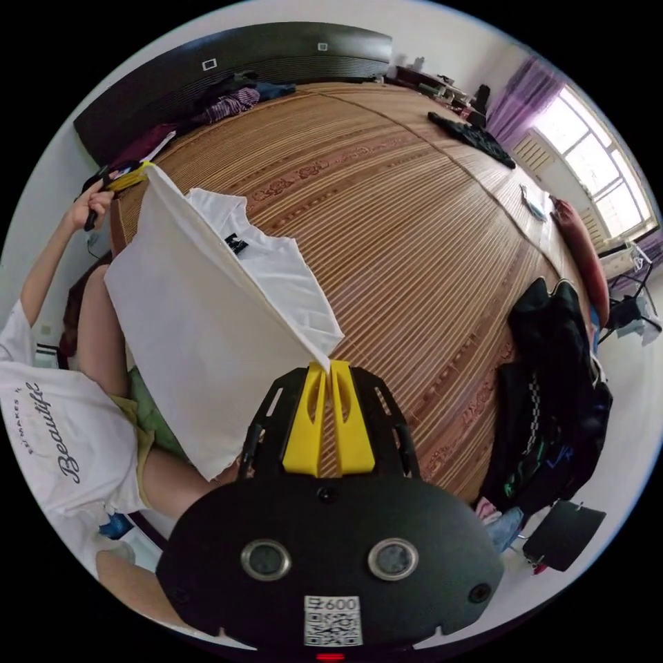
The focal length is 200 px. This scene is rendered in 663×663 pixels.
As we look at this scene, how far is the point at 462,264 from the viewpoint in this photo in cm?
45.5

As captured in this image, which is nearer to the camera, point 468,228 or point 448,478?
point 448,478

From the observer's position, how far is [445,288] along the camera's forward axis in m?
0.441

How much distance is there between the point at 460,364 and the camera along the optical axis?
0.412 meters

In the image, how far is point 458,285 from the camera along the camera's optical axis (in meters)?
0.446

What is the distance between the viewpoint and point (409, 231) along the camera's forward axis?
45.7 centimetres

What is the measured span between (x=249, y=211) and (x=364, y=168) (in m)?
0.395

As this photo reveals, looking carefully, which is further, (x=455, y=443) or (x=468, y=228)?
(x=468, y=228)

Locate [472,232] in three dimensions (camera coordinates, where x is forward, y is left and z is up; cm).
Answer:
(47.8, -47.4, 35.2)

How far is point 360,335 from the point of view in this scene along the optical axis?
1.360 ft

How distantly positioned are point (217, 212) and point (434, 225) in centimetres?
62.5

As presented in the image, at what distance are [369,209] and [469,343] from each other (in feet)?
1.450

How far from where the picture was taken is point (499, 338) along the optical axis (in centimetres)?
42.3

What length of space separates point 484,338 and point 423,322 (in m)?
0.199

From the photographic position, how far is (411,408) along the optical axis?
39.5 cm

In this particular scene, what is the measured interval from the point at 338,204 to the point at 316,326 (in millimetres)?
345

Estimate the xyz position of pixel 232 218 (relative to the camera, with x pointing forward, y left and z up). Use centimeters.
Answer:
(42.8, 25.5, 32.5)

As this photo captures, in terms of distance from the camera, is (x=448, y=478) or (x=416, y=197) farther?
(x=416, y=197)

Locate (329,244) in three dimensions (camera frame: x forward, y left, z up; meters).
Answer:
(0.438, -0.004, 0.230)

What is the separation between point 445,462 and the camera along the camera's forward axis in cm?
36.4

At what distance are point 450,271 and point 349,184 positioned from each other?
38.3 cm
